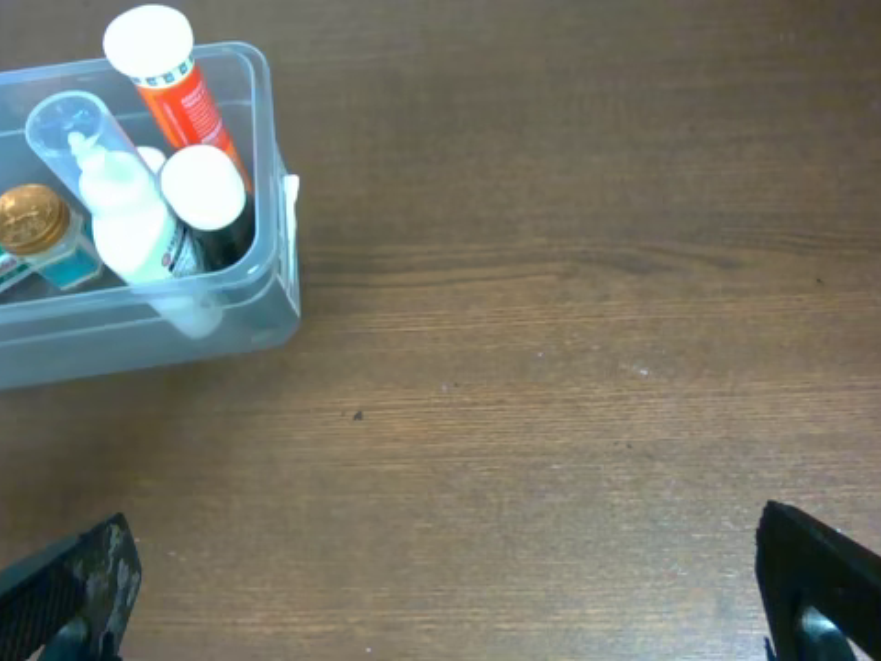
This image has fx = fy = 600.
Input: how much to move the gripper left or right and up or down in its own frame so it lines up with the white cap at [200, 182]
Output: Left by 9.1 centimeters, up by 2.5 centimeters
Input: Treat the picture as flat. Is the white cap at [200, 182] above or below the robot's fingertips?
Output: Above
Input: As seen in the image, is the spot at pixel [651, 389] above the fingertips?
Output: Yes
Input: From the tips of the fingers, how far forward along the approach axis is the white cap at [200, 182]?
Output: 17.3 centimeters
